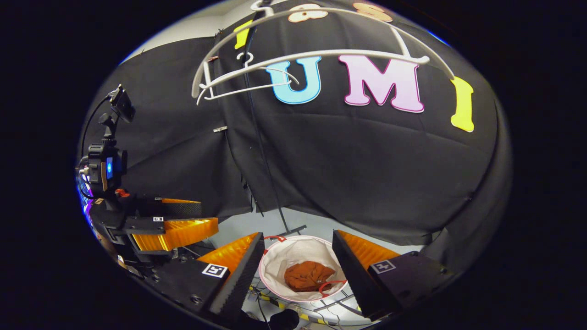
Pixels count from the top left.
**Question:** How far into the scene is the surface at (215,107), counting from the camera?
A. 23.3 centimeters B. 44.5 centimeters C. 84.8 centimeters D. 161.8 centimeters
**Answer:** C

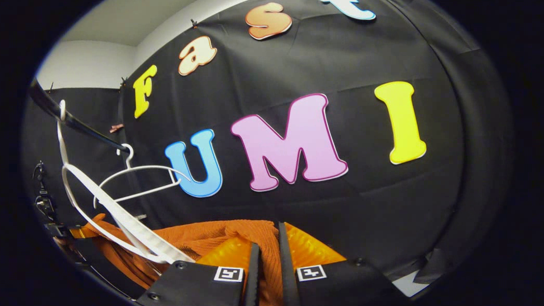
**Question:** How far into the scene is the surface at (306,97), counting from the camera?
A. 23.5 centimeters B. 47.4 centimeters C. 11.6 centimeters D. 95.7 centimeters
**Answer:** B

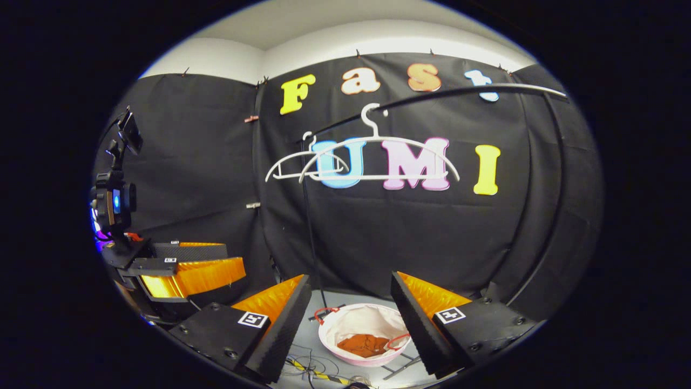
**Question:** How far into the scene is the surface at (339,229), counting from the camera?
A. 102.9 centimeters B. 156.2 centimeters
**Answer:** A

